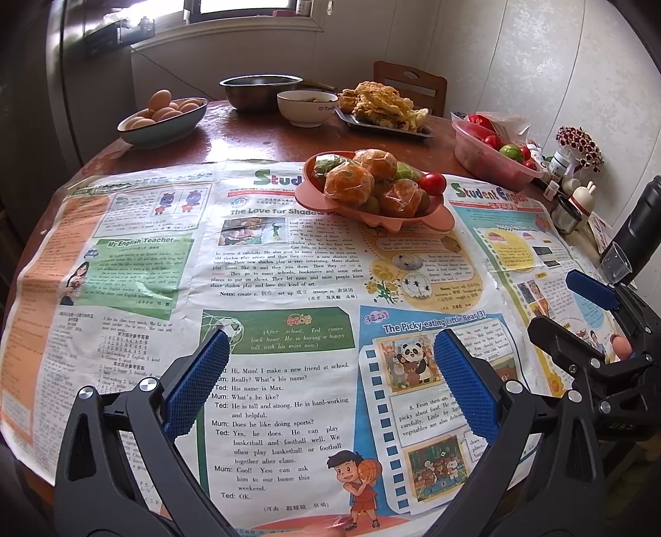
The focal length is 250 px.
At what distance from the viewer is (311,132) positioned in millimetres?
402

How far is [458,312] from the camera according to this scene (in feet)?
0.628

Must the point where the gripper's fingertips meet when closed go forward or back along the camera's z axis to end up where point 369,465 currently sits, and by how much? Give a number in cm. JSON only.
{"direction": "back", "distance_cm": 2.0}

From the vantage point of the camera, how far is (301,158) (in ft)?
1.075

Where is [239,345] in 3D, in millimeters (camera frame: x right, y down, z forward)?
(-58, 52, 151)

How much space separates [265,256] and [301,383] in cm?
10.5

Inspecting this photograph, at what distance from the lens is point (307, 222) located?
236mm

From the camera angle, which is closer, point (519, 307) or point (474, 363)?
point (474, 363)

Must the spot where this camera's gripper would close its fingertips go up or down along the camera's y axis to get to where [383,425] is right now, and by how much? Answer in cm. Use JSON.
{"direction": "down", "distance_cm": 6.2}

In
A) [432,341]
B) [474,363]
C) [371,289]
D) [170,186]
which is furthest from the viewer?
[170,186]

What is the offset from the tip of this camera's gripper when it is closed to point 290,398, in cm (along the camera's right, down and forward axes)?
(-2.3, 4.4, 0.3)

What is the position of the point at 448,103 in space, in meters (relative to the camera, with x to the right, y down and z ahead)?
(0.608, -0.831, 1.017)

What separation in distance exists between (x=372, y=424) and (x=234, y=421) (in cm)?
8.1

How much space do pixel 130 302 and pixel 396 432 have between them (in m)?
0.210

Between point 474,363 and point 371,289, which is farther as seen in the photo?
point 371,289

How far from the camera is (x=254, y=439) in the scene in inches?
4.46

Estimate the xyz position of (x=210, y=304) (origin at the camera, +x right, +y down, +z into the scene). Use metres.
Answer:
(-0.086, 0.028, 0.166)

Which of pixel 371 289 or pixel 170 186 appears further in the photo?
pixel 170 186

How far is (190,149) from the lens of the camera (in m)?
0.326

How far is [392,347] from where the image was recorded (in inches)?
6.48

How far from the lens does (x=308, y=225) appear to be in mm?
233

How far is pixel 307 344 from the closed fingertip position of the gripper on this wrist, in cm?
3.6

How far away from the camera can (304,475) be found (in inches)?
4.06

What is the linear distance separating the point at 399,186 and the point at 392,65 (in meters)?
1.105

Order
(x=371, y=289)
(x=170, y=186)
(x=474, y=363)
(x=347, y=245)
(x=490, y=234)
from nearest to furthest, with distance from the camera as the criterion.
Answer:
(x=474, y=363)
(x=371, y=289)
(x=347, y=245)
(x=170, y=186)
(x=490, y=234)

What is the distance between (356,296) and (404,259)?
0.063m

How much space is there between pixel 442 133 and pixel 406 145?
0.737 ft
